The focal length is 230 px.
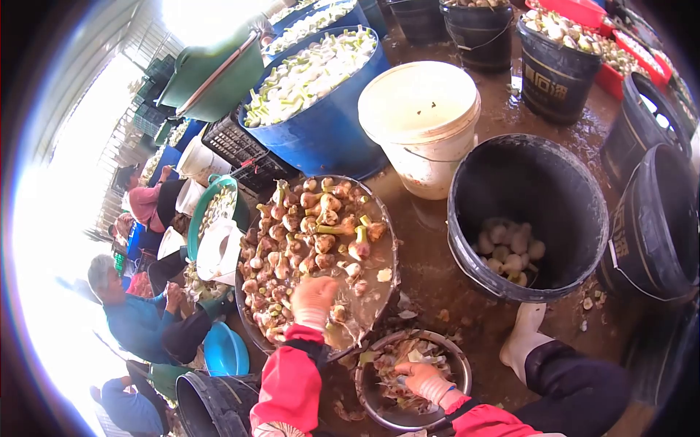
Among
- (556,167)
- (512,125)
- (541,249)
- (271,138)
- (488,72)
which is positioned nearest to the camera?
(556,167)

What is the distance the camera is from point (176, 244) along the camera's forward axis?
43.61 inches

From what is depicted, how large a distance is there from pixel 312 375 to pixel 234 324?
91.6 cm

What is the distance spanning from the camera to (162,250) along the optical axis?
1.120 meters

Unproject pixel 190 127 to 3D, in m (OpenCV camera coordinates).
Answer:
(-2.452, -1.323, 2.125)

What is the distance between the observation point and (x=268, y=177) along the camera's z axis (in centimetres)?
106.3

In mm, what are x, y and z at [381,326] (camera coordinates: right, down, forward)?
(35, 324, 665)

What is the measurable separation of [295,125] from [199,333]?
1.083m

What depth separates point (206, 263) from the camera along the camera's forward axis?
817 millimetres

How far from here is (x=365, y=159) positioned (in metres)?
0.874

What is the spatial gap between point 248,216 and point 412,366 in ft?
4.013

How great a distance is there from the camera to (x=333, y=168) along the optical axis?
2.959 feet

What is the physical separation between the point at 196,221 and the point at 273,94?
1.061m

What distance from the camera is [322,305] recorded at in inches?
17.21

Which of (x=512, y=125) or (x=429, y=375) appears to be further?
(x=512, y=125)

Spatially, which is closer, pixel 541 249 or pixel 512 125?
pixel 541 249

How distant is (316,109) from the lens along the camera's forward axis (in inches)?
21.98

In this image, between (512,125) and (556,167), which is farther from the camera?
(512,125)

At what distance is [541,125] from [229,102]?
1.335 metres

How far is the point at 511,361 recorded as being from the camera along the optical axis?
0.415m

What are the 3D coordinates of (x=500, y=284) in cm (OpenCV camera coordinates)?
(19.7, 9.0, 29.4)

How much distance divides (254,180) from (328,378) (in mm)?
1097

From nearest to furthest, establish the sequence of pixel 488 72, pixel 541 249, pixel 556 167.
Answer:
1. pixel 556 167
2. pixel 541 249
3. pixel 488 72
